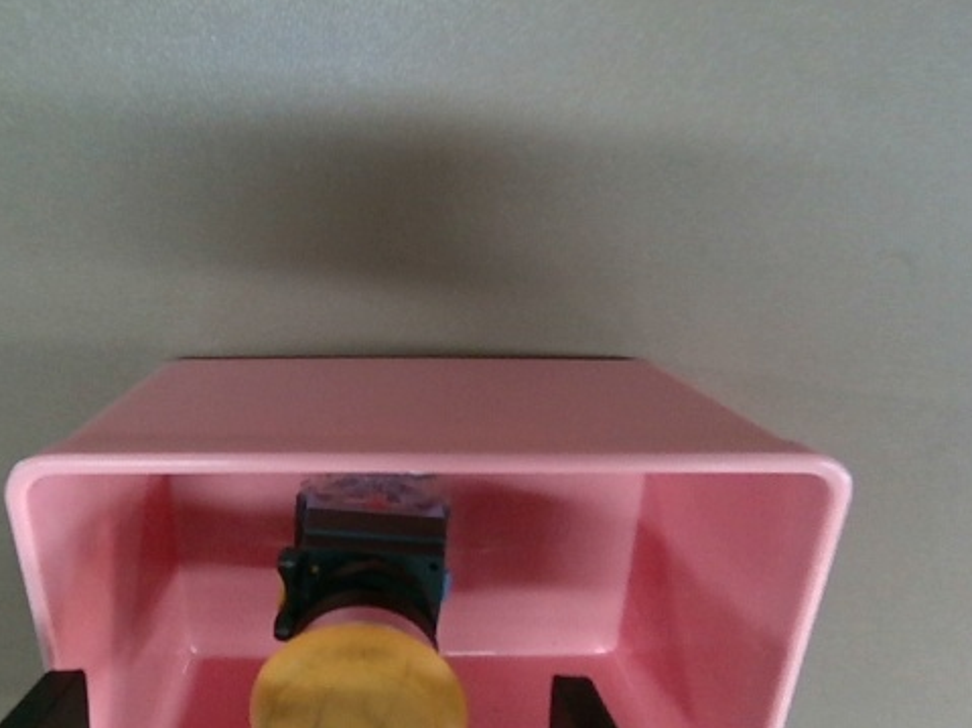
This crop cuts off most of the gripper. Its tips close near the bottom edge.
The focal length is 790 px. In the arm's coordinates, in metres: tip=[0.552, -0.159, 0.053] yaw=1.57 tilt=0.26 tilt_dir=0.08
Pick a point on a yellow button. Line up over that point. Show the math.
Yellow button: pixel (358, 708)
Going straight down, the gripper lands at: (326, 694)
Error right in the picture ≈ 0.007 m
Error up in the picture ≈ 0.020 m
Picture right, in the arm's axes = (cos(yaw), sin(yaw)) = (cos(1.57), sin(1.57)) = (0.001, 1.000)
Picture up, in the arm's axes = (-sin(yaw), cos(yaw)) = (-1.000, 0.001)
Move = error right · picture right + error up · picture up = 0.007 · (0.001, 1.000) + 0.020 · (-1.000, 0.001) = (-0.020, 0.007) m
New position = tip + move = (0.552, -0.159) + (-0.020, 0.007) = (0.532, -0.152) m
Length of the move = √((-0.020)² + 0.007²) = 0.021 m
Already lined up (within 0.02 m)? 0.021 ≥ 0.02, so no
